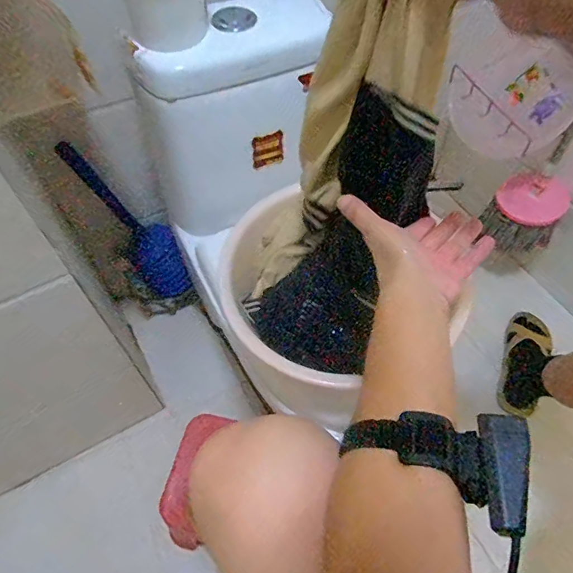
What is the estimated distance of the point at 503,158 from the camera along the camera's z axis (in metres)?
1.070

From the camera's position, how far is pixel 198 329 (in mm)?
1395

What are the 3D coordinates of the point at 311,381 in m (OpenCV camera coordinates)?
(0.031, 0.116, 0.546)

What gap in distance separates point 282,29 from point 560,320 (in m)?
1.093

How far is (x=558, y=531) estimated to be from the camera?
0.933 metres

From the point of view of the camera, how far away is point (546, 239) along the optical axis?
1163mm

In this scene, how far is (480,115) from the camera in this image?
1.030m

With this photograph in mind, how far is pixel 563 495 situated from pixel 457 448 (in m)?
0.908

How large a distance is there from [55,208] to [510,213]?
108.7 centimetres

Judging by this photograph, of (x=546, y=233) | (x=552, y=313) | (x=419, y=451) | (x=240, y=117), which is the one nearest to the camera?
(x=419, y=451)

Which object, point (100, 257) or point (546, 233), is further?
point (546, 233)

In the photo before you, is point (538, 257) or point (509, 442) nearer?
point (509, 442)

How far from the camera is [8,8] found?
0.724 m

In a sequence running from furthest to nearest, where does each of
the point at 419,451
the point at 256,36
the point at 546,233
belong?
the point at 546,233 → the point at 256,36 → the point at 419,451

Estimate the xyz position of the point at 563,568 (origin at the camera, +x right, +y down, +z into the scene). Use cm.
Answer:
(56.0, 57.0, 89.9)

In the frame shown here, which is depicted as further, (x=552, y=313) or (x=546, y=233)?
(x=552, y=313)

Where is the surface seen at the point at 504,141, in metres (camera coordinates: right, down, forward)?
(0.510, -0.340, 1.042)

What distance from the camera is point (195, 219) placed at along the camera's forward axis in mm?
1012

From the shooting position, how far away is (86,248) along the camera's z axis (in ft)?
3.370

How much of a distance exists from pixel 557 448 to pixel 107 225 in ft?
3.732

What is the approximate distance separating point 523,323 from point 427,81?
0.665 meters

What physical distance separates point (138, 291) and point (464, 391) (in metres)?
0.842

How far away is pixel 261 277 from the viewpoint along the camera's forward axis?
66.1cm
